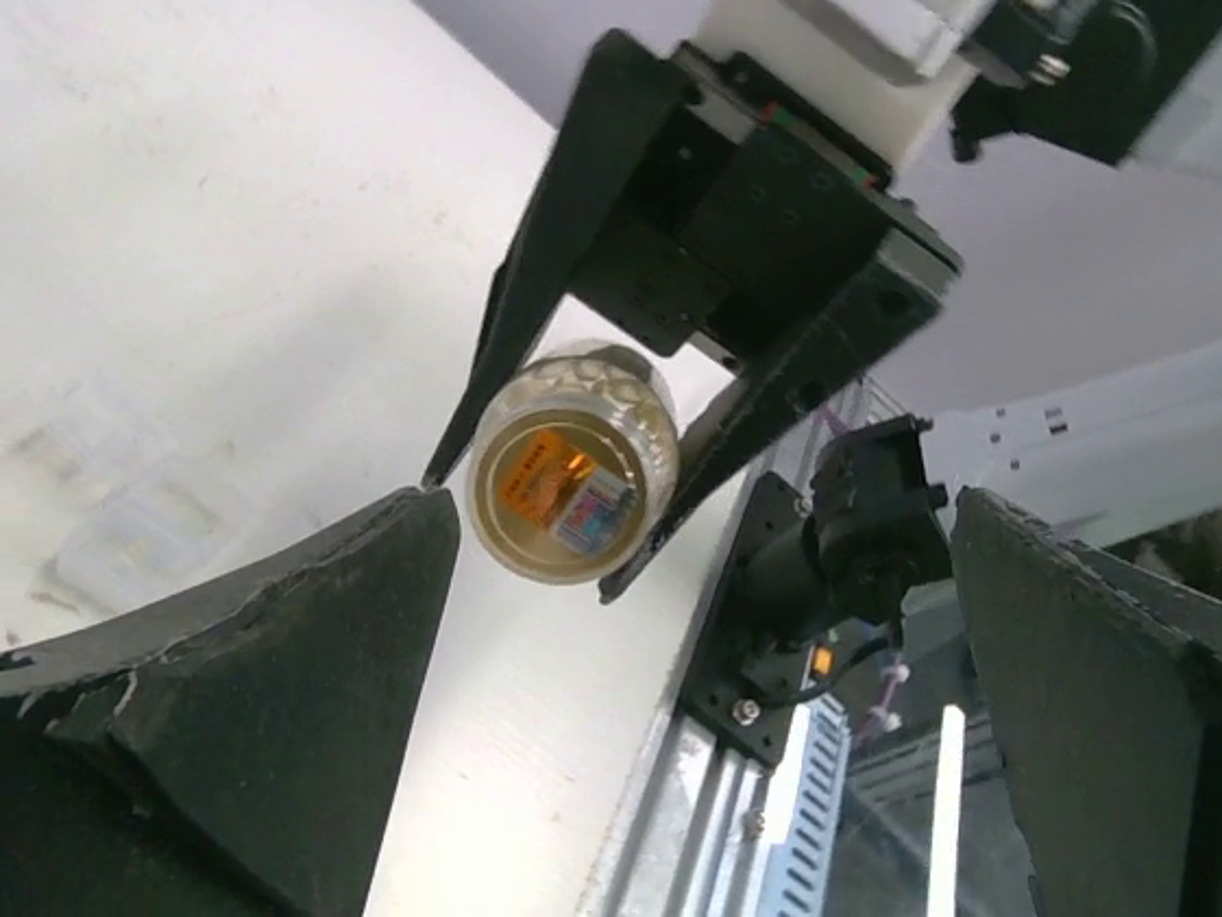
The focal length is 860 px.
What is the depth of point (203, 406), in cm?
37.0
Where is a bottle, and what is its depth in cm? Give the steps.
Location: (573, 465)
Edge pixels: (484, 416), (665, 506)
Span in the image = √((665 - 484)² + (506 - 416)²) = 202 px
Real span ≈ 4.3 cm
Depth = focal length · real span / span in the image = 860 · 4.3 / 202 = 18.3 cm
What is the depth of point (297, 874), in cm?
9.4
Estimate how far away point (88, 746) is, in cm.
6.2
